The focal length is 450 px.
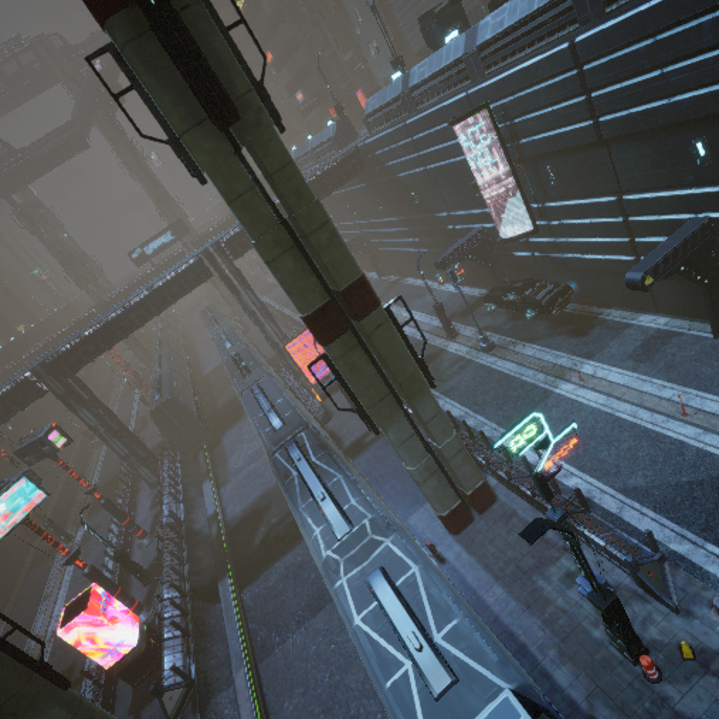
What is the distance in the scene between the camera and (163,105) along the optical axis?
10208mm

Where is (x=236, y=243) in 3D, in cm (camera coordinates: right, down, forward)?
(-862, -807, 3102)

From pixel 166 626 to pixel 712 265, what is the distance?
26269 millimetres

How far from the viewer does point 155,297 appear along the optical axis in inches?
1185

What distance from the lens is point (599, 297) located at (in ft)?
76.4

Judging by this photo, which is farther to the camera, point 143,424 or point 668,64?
point 143,424

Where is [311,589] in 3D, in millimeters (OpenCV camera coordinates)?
(-2159, 10074, 19940)

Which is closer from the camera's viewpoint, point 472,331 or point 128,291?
point 472,331

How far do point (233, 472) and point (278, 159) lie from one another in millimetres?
25023

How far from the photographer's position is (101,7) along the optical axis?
9247 millimetres

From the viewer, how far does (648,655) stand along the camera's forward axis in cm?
1158

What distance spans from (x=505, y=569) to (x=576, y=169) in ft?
52.6

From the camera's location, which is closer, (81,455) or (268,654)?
(268,654)

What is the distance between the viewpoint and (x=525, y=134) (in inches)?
789

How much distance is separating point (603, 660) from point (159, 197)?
68955 millimetres

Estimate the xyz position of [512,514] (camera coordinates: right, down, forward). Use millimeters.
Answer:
(5446, 5535, 16605)

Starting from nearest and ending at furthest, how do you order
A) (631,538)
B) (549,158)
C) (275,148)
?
(275,148) → (631,538) → (549,158)

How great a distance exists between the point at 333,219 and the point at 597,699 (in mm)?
43623

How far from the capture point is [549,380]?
69.3 ft

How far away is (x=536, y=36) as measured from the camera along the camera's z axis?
56.5ft

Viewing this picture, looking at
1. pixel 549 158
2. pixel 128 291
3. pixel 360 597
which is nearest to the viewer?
pixel 360 597

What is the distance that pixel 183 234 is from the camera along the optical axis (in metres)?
54.4

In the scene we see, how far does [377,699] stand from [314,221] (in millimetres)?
15162
